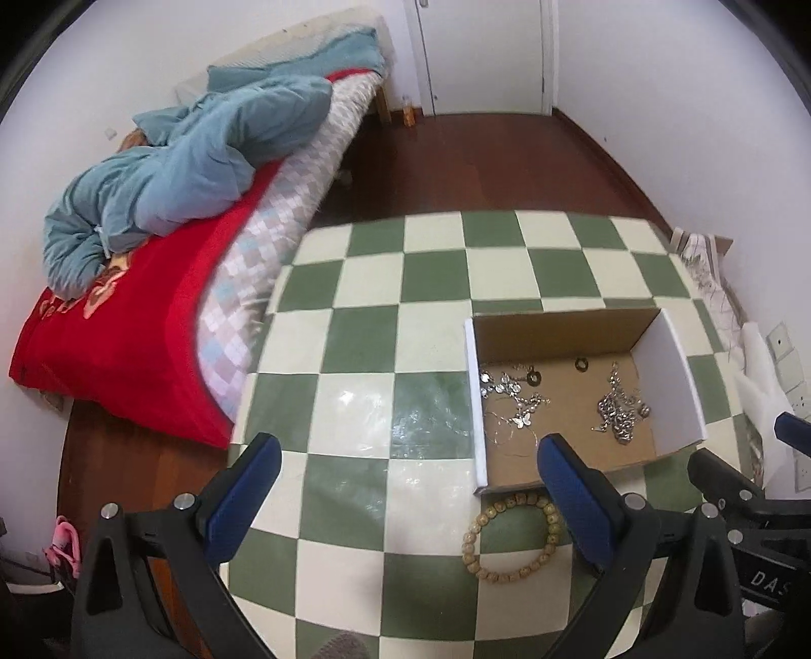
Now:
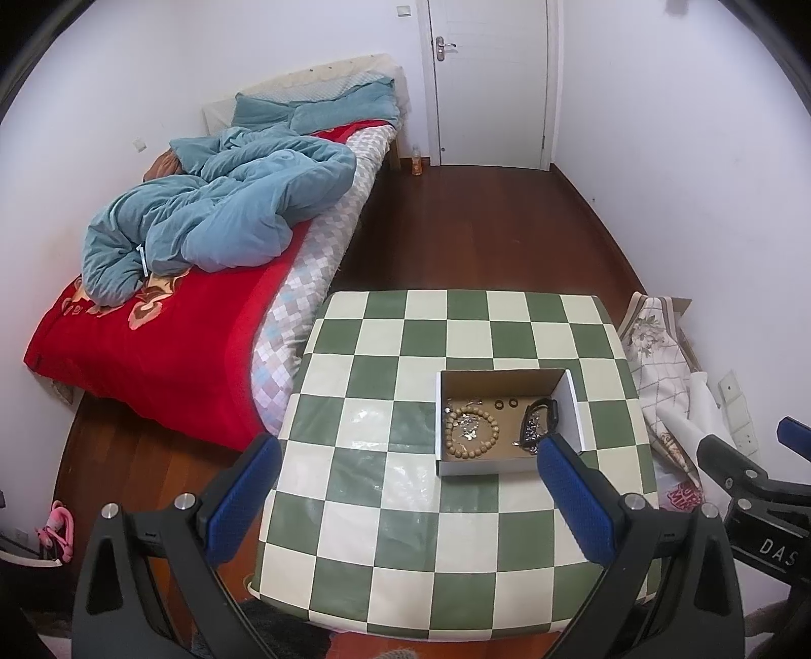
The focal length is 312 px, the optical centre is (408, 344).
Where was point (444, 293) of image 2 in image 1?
[456, 216]
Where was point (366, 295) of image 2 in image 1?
[349, 229]
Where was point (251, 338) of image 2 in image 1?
[195, 303]
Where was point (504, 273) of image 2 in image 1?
hidden
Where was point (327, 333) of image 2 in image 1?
[296, 283]
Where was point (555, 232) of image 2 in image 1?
[568, 173]
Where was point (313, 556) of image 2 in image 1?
[291, 618]
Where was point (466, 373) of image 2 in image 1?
[511, 318]
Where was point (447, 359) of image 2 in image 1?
[473, 302]
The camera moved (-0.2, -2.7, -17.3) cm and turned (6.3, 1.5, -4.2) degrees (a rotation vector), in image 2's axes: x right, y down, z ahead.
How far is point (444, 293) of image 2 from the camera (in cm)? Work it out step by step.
In image 1: (456, 216)
Lens distortion: too large to triangulate
Depth by eye ≈ 58.7 cm
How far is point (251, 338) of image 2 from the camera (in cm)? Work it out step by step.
In image 1: (195, 303)
Lens distortion: too large to triangulate
Depth by eye ≈ 50.2 cm
